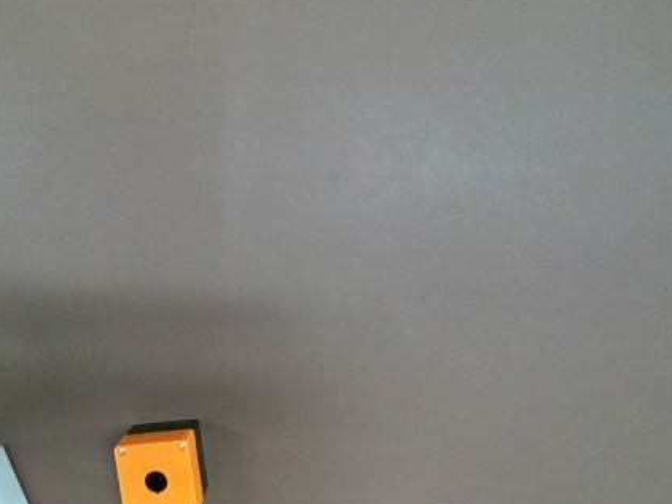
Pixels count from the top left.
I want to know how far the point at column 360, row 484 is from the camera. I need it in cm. 64.1
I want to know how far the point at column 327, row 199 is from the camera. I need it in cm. 62.0
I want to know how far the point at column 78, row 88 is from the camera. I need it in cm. 60.3
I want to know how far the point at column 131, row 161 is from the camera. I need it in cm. 60.9
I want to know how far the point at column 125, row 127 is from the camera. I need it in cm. 60.7
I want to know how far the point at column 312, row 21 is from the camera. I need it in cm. 60.9
